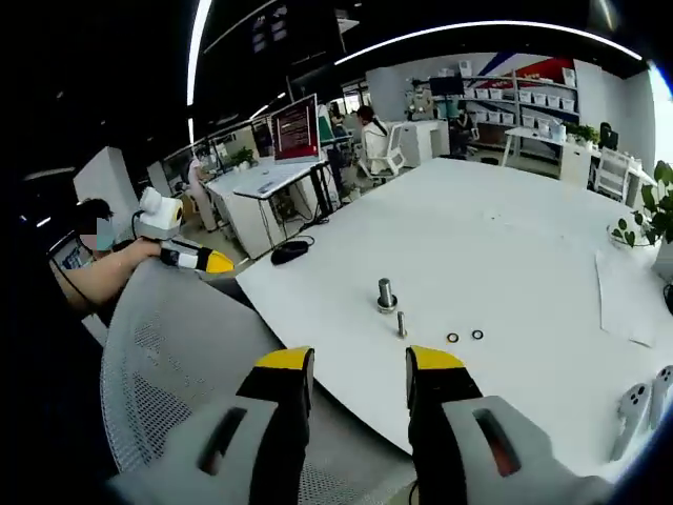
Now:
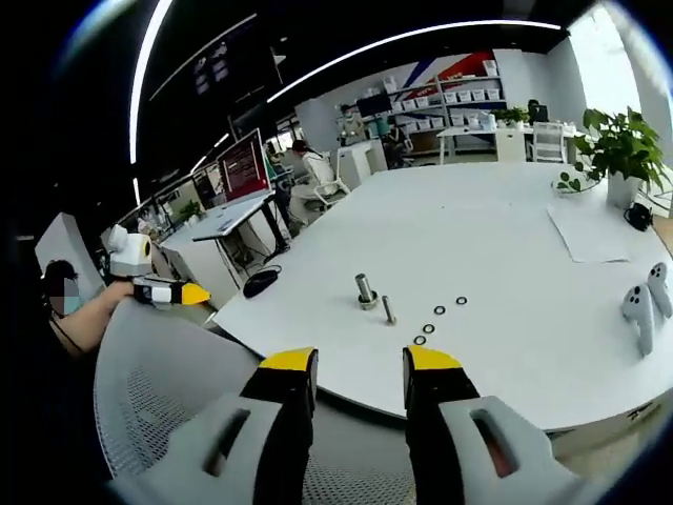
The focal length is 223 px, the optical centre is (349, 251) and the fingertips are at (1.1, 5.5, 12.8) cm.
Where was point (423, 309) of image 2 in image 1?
[436, 331]
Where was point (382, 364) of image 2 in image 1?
[383, 379]
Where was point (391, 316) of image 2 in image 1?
[403, 330]
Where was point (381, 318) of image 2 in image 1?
[393, 328]
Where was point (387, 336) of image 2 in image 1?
[395, 349]
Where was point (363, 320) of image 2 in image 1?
[376, 324]
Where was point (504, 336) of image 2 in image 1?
[502, 386]
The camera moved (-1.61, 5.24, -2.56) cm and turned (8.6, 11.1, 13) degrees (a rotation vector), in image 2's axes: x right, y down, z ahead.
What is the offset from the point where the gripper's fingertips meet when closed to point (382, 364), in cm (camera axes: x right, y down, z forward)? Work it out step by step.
Same point in image 1: (383, 379)
Lens distortion: large, but it mostly cancels out here
With the camera's turn undone = (383, 379) rotated by (-8.6, -11.1, -13) degrees = (375, 417)
Disparity in y = 417 - 364 = 53 px
Pixels from centre = 417 - 251 = 166 px
Depth = (focal length × move down - pixels from centre × move ahead) / disparity = (223 × 5.24 - 166 × (-2.56)) / 53 = (1168.52 - (-424.96)) / 53 = 1593.48 / 53 = 30.1 cm
Right of the camera ≈ 5.0 cm
Down from the camera ≈ 16.8 cm
Offset = (right, down, depth) - fingertips = (5.0, 16.8, 30.1) - (1.1, 5.5, 12.8) = (3.9, 11.3, 17.3) cm
Between the fingers? no
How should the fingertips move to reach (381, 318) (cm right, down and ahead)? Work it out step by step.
Same point in image 1: (393, 328)
Lens distortion: small
With the camera's turn undone = (393, 328) rotated by (-8.6, -11.1, -13) degrees = (371, 357)
Disparity in y = 357 - 318 = 39 px
Pixels from centre = 357 - 251 = 106 px
Depth = (focal length × move down - pixels from centre × move ahead) / disparity = (223 × 5.24 - 106 × (-2.56)) / 39 = (1168.52 - (-271.36)) / 39 = 1439.88 / 39 = 36.9 cm
Right of the camera ≈ 5.5 cm
Down from the camera ≈ 11.4 cm
Offset = (right, down, depth) - fingertips = (5.5, 11.4, 36.9) - (1.1, 5.5, 12.8) = (4.4, 5.9, 24.1) cm
Between the fingers? no
